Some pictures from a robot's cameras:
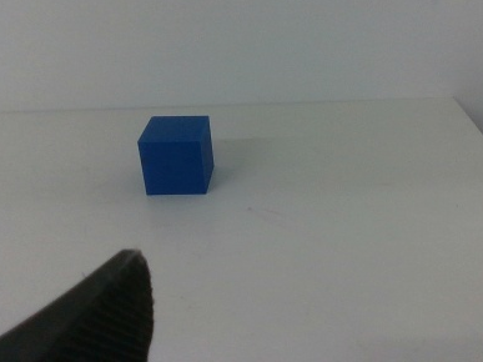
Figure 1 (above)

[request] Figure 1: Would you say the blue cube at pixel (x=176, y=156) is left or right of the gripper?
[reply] left
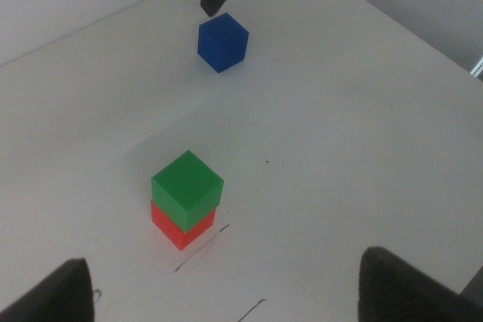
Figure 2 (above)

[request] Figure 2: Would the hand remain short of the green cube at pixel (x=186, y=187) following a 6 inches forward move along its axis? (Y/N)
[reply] Y.
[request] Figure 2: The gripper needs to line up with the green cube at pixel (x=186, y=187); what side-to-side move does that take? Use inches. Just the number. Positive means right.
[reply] -1.2
